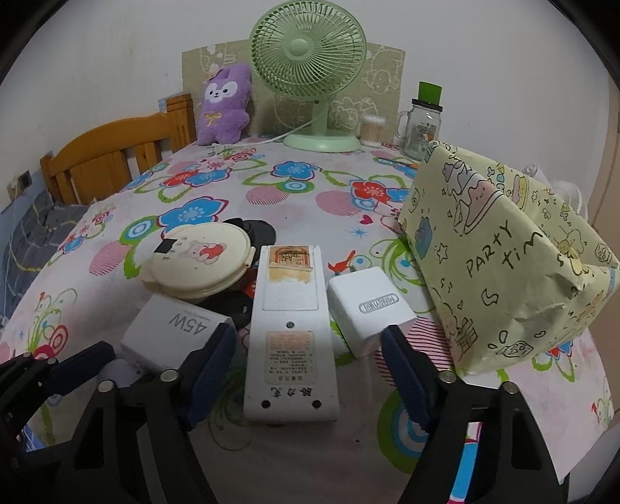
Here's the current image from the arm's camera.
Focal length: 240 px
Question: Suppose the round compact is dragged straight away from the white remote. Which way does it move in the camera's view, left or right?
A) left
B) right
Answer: A

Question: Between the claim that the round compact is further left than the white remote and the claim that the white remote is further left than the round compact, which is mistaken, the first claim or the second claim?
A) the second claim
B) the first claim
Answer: A

